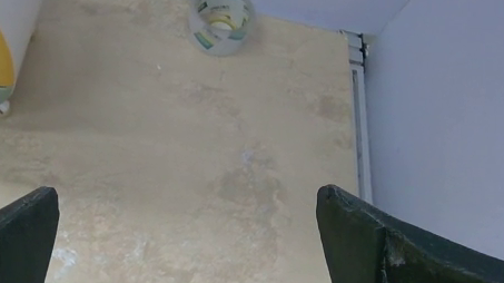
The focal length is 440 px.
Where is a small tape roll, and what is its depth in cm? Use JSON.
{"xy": [223, 18], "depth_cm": 64.8}
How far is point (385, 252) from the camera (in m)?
0.10
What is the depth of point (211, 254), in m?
0.51
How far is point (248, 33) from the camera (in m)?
0.63
